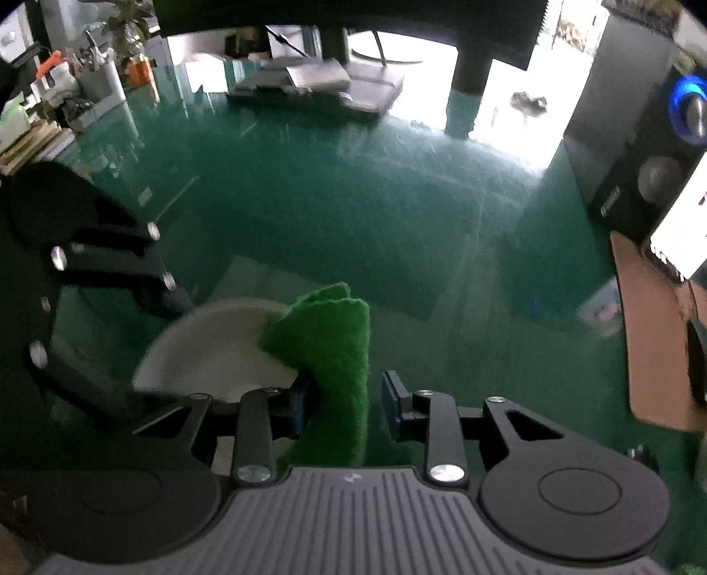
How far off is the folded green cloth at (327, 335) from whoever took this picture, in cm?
About 13 cm
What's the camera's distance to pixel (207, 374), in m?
About 0.16 m
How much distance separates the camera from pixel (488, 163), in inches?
About 12 in
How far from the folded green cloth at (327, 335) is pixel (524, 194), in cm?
About 27 cm
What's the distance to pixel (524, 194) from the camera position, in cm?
About 29 cm
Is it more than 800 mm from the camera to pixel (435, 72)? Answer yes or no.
No
